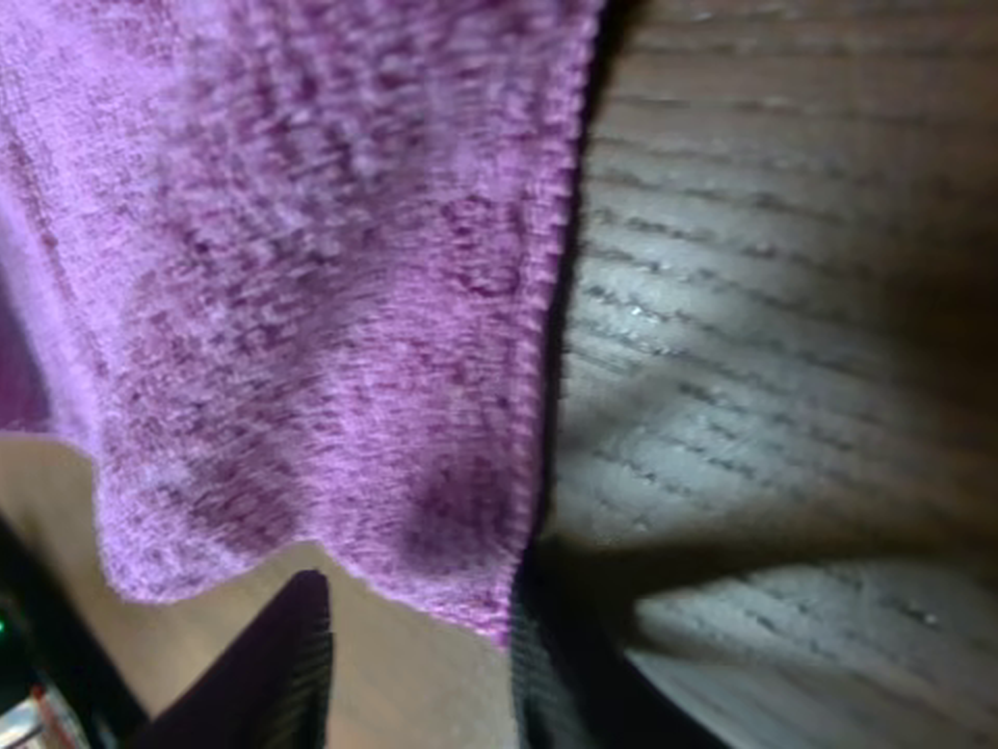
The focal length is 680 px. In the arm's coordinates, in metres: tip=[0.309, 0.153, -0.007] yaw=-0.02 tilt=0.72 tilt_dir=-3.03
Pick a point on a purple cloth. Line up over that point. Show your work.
Purple cloth: at (219, 221)
Spot straight below the gripper: (447, 591)
Error right in the picture ≈ -0.041 m
Error up in the picture ≈ 0.047 m
Picture right, in the arm's axes = (cos(yaw), sin(yaw)) = (cos(-0.02), sin(-0.02)) = (1.000, -0.020)
Picture up, in the arm's axes = (-sin(yaw), cos(yaw)) = (0.020, 1.000)
Move = error right * picture right + error up * picture up = -0.041 * (1.000, -0.020) + 0.047 * (0.020, 1.000) = (-0.040, 0.048) m
New position = tip + move = (0.309, 0.153) + (-0.040, 0.048) = (0.269, 0.201) m
Length of the move = sqrt((-0.040)^2 + 0.048^2) = 0.062 m
Lined up before moving (within 0.02 m)? 0.062 >= 0.02, so no
